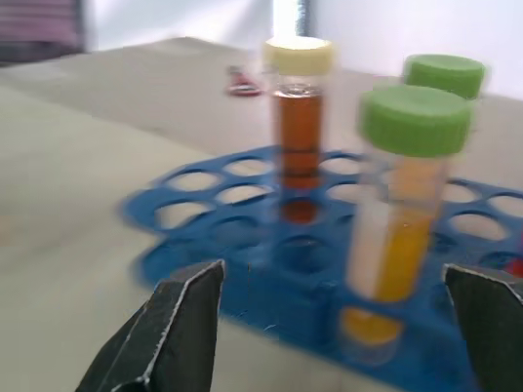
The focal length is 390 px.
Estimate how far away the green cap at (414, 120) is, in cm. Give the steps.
Real span ≈ 3.2 cm
Edges: (360, 116), (470, 126)
Apparent span = √((470 − 360)² + (126 − 116)²) = 110 px
Depth = focal length × real span ÷ apparent span = 390 × 3.2 ÷ 110 = 11.3 cm
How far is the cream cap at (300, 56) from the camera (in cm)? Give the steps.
Real span ≈ 3.2 cm
Edges: (264, 56), (333, 56)
Apparent span = 333 − 264 = 69 px
Depth = focal length × real span ÷ apparent span = 390 × 3.2 ÷ 69 = 18.1 cm
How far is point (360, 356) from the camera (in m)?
0.167
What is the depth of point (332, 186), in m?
0.226
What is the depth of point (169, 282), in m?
0.078
